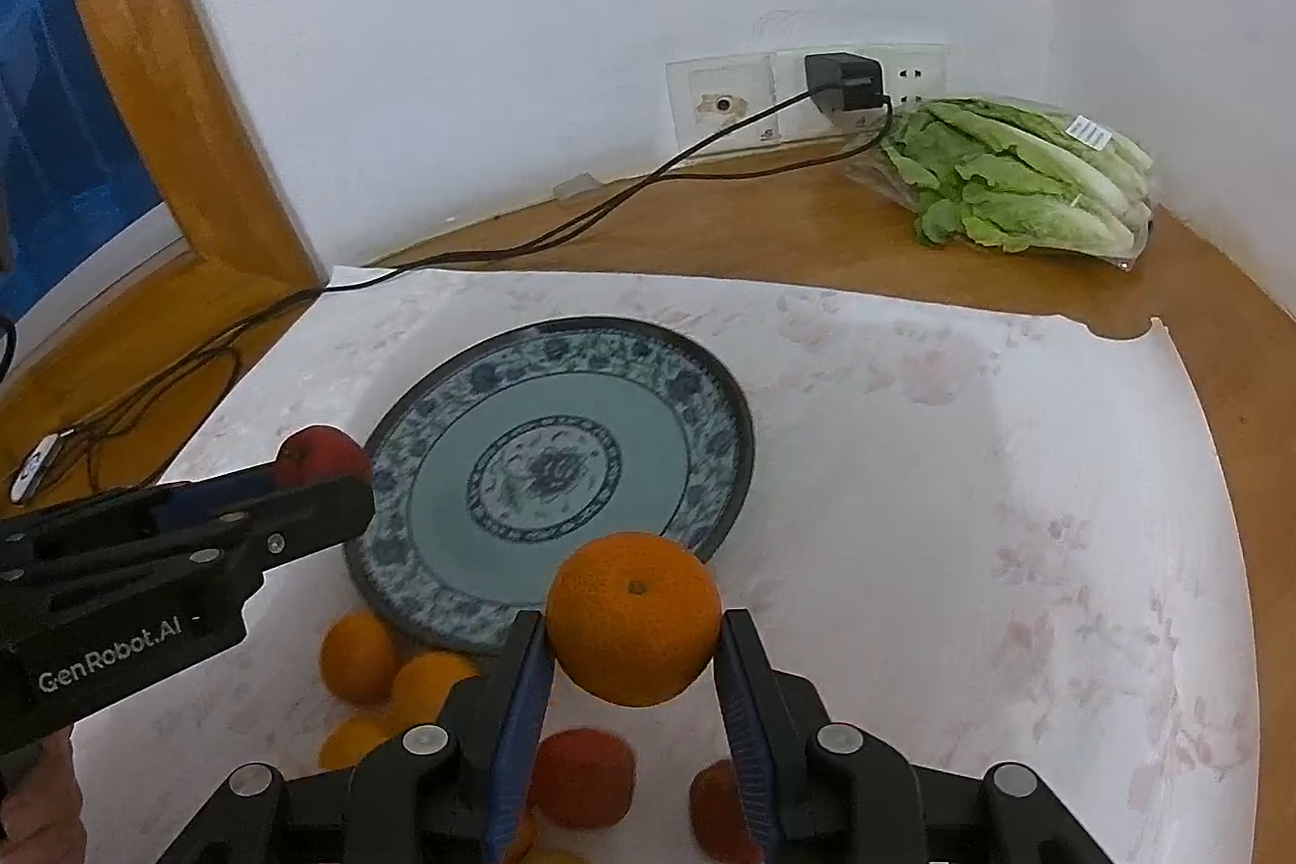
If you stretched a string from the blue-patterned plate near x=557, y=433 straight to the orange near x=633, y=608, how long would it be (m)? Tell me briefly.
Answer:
Straight-line distance, the blue-patterned plate near x=557, y=433 to the orange near x=633, y=608: 0.168 m.
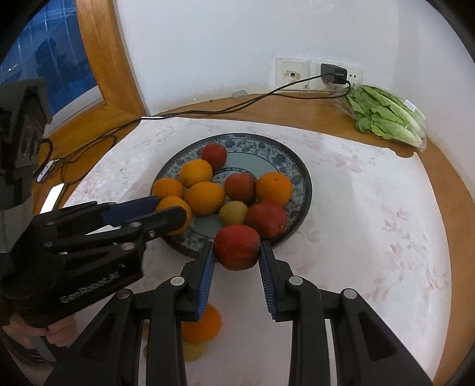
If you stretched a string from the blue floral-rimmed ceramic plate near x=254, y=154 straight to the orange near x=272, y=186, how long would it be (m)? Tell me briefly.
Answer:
Straight-line distance, the blue floral-rimmed ceramic plate near x=254, y=154 to the orange near x=272, y=186: 0.084 m.
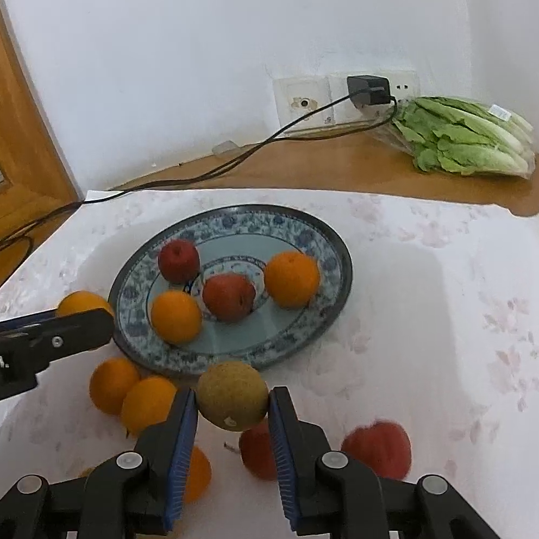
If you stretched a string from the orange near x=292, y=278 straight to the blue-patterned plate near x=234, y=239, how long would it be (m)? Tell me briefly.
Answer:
Straight-line distance, the orange near x=292, y=278 to the blue-patterned plate near x=234, y=239: 0.099 m.
